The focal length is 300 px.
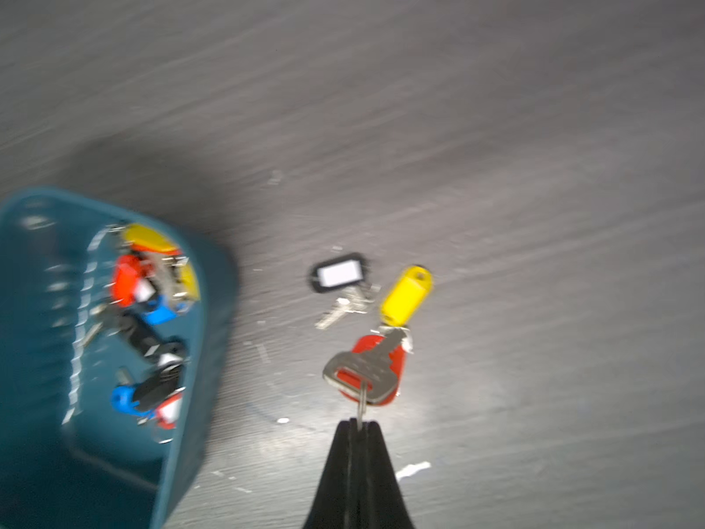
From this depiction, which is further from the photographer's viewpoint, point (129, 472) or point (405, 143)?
point (129, 472)

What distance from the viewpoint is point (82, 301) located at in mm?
275

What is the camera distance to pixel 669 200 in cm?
19.2

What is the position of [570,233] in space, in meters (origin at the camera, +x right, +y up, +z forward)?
(0.158, 0.021, 0.205)

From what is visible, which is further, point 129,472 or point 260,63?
point 129,472

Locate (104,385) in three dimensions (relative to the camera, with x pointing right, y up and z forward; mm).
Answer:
(-225, -104, 283)

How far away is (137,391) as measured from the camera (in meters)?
0.262

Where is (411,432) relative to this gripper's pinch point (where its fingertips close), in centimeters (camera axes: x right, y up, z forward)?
(4.3, -7.6, 14.3)

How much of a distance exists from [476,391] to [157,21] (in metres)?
0.382

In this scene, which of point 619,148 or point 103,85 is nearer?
point 619,148

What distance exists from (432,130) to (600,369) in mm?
206

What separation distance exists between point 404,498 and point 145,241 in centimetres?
28.6

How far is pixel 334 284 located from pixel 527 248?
148mm

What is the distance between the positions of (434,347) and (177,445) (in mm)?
186

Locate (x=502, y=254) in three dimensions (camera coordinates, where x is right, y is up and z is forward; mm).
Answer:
(112, 7, 215)

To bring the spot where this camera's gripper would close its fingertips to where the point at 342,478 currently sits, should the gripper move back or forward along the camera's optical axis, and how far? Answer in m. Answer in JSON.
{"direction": "back", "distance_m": 0.023}

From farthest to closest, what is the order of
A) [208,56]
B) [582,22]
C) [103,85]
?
[103,85] → [208,56] → [582,22]

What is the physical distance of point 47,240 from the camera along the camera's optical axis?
23.9cm

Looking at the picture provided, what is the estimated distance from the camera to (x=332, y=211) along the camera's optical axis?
0.237m

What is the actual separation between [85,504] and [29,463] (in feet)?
0.182

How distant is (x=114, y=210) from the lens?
198mm

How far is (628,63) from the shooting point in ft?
0.628

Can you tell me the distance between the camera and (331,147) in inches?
9.21

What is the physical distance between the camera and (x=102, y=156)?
0.276 m

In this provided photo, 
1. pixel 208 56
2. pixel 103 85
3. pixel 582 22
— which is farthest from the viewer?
pixel 103 85

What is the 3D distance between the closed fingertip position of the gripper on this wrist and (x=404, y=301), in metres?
0.138

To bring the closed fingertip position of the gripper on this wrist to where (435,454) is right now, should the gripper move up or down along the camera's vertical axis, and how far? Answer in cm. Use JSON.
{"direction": "down", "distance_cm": 9.2}
